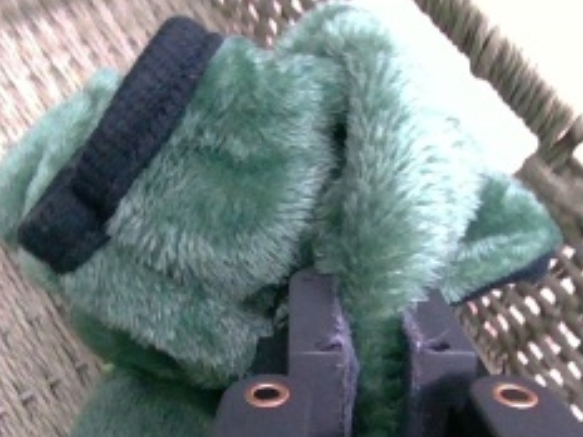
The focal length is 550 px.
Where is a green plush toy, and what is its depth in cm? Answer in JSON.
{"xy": [237, 167], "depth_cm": 11.4}
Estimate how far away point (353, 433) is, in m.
0.090
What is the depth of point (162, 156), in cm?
11.6
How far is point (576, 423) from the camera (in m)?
0.067
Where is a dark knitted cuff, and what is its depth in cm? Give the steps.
Position in the image: (64, 237)
Endpoints: (44, 259), (204, 32)
Span in pixels = sqrt((204 - 44)**2 + (259 - 32)**2) = 278 px
Real span ~ 5.9 cm
Distance from the camera = focal length * real span / span in pixels = 550 * 5.9 / 278 = 11.7 cm
